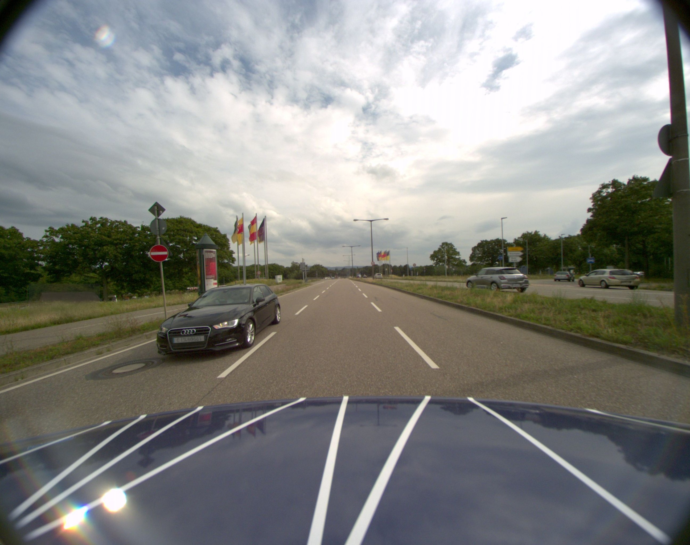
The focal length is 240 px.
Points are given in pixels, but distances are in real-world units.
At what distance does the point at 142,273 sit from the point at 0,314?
20.2 meters

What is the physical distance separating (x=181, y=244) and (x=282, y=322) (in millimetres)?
34209

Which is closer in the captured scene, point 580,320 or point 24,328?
point 580,320

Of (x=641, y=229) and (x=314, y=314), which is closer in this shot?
(x=314, y=314)

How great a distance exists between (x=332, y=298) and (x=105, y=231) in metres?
36.7

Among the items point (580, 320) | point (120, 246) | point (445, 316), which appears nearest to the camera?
point (580, 320)

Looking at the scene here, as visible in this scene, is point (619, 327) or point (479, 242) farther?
point (479, 242)

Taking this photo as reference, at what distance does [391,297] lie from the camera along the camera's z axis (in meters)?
17.0

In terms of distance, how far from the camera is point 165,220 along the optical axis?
126ft

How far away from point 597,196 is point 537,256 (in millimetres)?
38859

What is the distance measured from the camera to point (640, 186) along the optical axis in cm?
2627

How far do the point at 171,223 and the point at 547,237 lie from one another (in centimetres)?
8351

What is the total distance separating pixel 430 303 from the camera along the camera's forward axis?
41.5 ft

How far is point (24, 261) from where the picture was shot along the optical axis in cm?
2992

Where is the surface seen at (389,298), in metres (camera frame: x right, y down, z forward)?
(2.98, 1.57, 16.57)

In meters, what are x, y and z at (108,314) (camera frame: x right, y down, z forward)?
(-11.78, 1.96, 11.98)

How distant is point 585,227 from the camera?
3064cm

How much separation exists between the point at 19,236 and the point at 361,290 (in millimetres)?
43944

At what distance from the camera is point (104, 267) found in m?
35.1

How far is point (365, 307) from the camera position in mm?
12639

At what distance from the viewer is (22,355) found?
5729 mm

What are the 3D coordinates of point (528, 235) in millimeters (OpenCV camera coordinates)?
(48366, -10500, 64483)

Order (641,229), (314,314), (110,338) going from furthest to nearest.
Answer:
1. (641,229)
2. (314,314)
3. (110,338)
